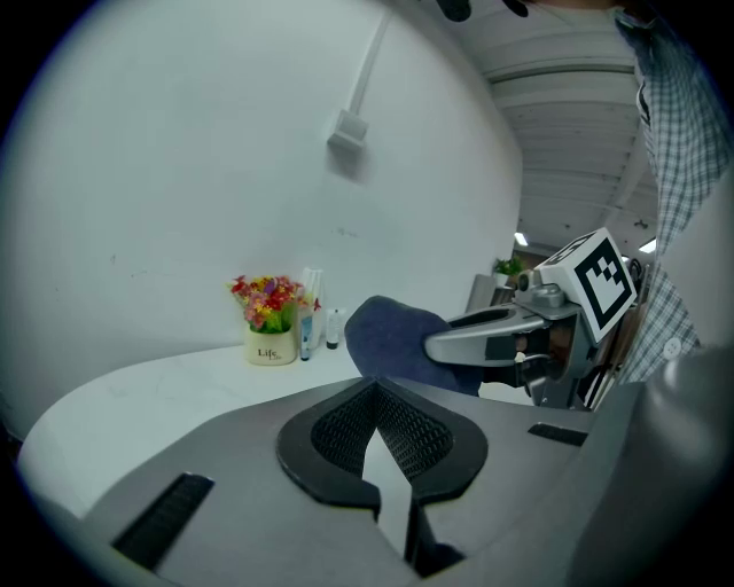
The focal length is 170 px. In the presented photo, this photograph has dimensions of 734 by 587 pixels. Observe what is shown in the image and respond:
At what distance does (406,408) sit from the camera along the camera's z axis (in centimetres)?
7.5

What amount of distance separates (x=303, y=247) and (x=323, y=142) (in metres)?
0.278

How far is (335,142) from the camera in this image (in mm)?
356

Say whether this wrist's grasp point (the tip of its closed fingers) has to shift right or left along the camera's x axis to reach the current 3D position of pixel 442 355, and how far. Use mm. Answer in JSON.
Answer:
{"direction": "right", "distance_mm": 53}

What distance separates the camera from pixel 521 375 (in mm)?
110

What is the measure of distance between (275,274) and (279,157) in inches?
11.00

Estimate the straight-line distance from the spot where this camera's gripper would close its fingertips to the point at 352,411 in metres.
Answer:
0.036

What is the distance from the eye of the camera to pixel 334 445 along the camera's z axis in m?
0.064

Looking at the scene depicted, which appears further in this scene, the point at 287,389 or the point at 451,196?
the point at 451,196

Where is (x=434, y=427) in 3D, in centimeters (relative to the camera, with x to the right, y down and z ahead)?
(2.7, 5.7, 6.0)

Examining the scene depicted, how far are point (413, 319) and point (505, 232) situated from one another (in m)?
1.677

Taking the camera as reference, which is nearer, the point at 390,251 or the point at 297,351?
the point at 297,351

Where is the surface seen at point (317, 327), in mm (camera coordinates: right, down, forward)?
(-133, 85, 415)

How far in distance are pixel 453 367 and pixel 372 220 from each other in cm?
46.7

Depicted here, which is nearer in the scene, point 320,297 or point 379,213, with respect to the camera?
point 320,297

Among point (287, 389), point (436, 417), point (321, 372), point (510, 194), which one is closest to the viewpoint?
point (436, 417)

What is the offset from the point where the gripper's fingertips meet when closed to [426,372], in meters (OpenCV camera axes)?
(0.042, 0.018, 0.035)

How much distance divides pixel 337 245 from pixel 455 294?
775 millimetres

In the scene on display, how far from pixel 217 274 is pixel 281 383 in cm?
27.8

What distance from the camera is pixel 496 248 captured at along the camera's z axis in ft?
3.908

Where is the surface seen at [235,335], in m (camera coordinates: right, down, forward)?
(-0.338, 0.106, 0.364)

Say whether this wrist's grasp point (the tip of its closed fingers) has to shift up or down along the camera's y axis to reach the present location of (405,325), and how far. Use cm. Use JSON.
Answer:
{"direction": "up", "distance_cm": 2.3}

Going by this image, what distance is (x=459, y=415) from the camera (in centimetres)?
6.2

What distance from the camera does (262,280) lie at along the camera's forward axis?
14.03 inches

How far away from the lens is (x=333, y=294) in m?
0.500

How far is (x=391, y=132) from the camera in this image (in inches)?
17.08

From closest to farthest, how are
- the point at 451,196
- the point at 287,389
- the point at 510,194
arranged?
1. the point at 287,389
2. the point at 451,196
3. the point at 510,194
